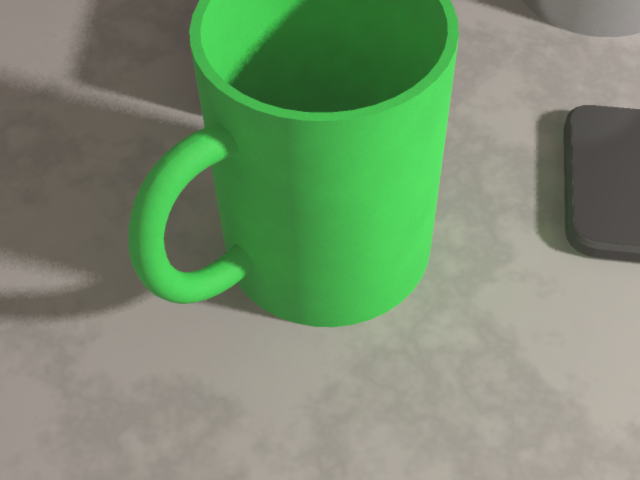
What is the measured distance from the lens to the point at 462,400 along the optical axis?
29.0 centimetres

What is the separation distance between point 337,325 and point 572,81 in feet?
0.506

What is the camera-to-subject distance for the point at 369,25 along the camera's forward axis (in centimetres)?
29.0

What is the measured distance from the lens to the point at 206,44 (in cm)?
26.1

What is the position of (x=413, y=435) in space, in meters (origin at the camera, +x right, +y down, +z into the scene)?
(0.029, 0.061, 0.283)

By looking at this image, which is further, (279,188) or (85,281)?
(85,281)

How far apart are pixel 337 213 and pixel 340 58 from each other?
0.071 metres

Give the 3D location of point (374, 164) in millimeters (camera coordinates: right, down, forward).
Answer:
(15, -20, 245)

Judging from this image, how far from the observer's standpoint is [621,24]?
388 mm

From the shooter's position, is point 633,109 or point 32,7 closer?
point 633,109

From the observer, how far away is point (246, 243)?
287 mm

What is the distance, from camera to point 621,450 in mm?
279

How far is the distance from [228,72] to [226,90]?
0.052 m

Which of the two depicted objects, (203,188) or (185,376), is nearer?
(185,376)

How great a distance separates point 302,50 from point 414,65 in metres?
0.039

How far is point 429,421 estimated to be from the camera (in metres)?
0.286

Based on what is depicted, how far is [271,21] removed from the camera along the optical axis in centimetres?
28.7
